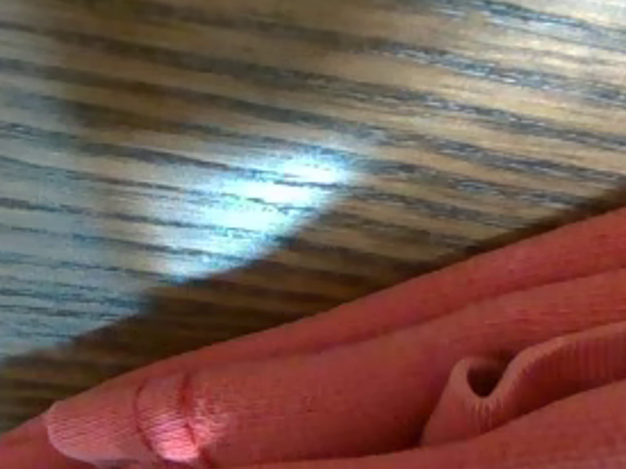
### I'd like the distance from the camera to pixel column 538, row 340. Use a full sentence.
Relative to the camera, pixel column 538, row 340 sits at a depth of 7.3 centimetres.

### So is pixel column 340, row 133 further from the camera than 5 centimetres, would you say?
Yes

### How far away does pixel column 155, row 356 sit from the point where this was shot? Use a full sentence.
The z-distance from the camera to pixel column 155, row 356 is 9.3 centimetres.

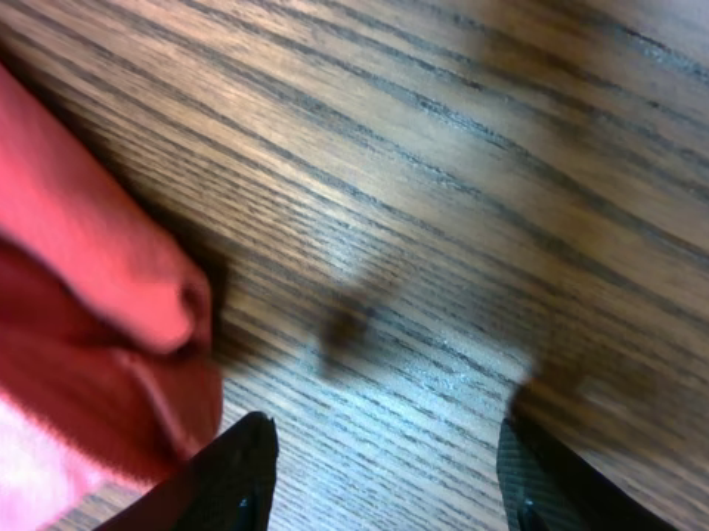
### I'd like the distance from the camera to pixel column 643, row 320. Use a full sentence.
Relative to the camera, pixel column 643, row 320 sits at a depth of 8.0 centimetres.

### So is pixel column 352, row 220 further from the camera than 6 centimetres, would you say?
Yes

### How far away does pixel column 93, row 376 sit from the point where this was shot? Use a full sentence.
The z-distance from the camera to pixel column 93, row 376 is 10.3 centimetres.

